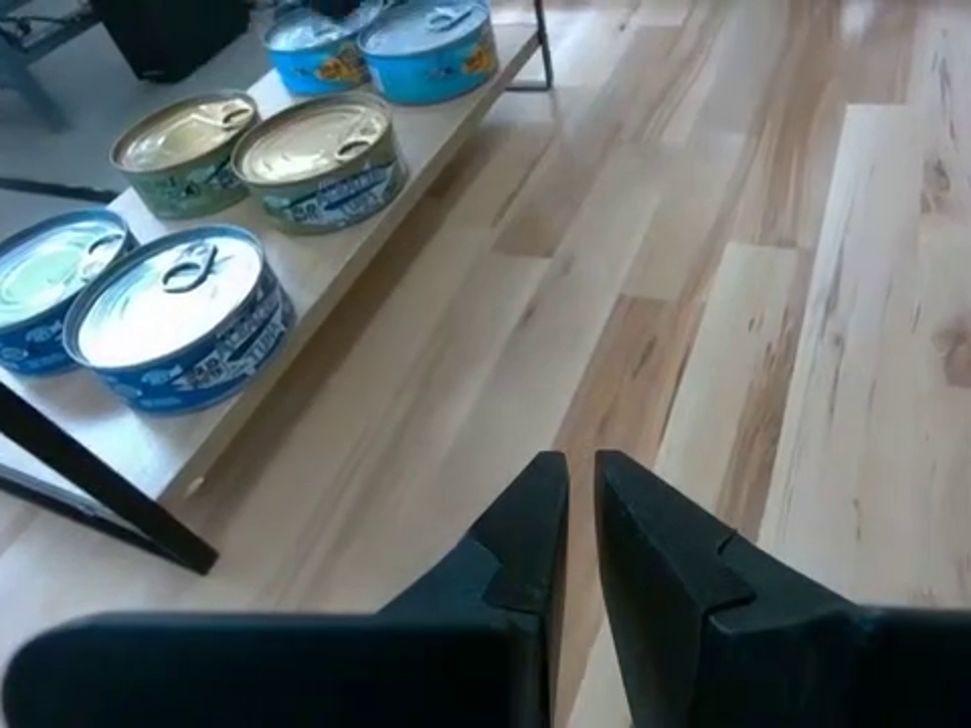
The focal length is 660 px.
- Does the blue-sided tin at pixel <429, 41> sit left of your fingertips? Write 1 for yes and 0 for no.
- 1
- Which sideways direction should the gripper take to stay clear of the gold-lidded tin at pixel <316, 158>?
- Right
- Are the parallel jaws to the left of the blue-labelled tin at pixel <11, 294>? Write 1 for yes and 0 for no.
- 0
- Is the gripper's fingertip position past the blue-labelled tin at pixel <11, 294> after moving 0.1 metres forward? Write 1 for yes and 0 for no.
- 0
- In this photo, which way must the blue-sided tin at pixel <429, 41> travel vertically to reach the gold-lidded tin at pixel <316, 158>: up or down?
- Down
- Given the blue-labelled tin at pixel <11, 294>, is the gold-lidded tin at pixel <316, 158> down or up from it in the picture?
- Up
